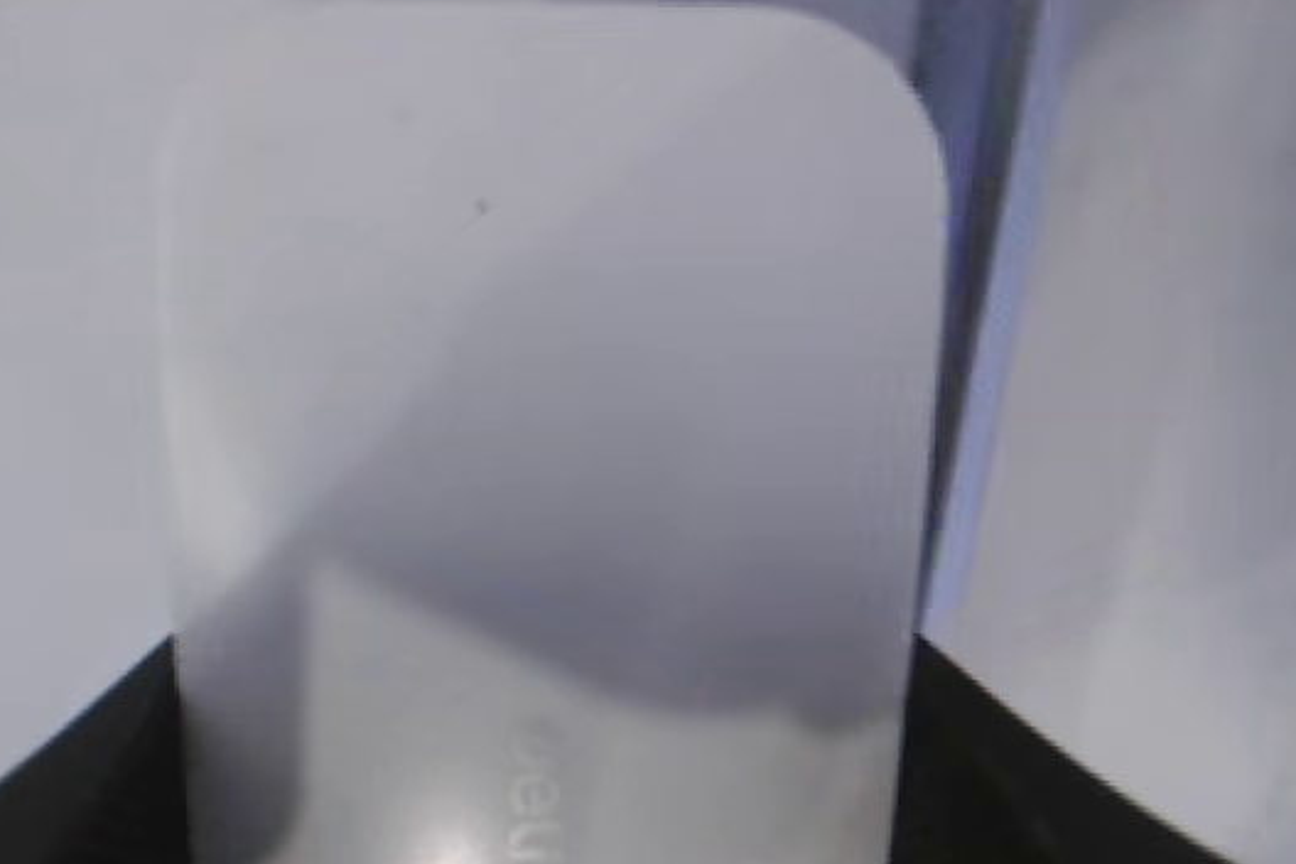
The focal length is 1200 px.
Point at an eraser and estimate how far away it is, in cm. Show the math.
Position in the image: (541, 467)
Endpoints: (177, 541), (919, 541)
Size in pixels = 919 - 177 = 742 px
Real size ≈ 5.9 cm
Distance = focal length × real size / size in pixels = 1200 × 5.9 / 742 = 9.5 cm
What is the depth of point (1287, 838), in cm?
19.3
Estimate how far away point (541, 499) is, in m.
0.10
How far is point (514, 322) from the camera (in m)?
0.09
